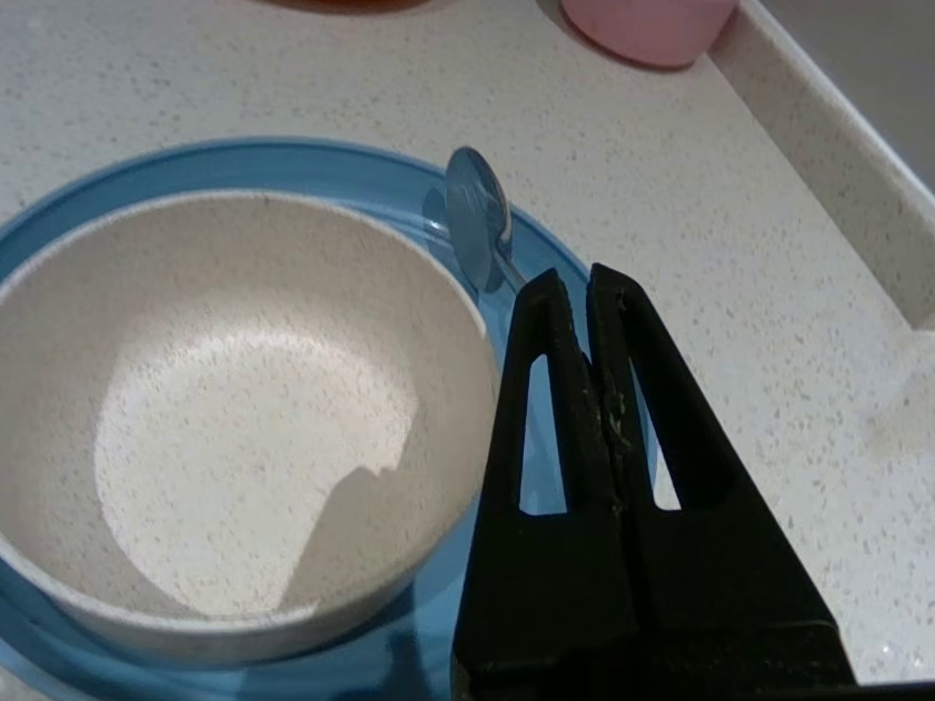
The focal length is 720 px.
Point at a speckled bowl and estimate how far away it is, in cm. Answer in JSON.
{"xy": [221, 390], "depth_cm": 21.3}
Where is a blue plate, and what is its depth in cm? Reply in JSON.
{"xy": [385, 668], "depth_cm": 16.6}
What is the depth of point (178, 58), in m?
0.319
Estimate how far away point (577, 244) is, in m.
0.319
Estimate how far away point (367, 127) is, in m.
0.328
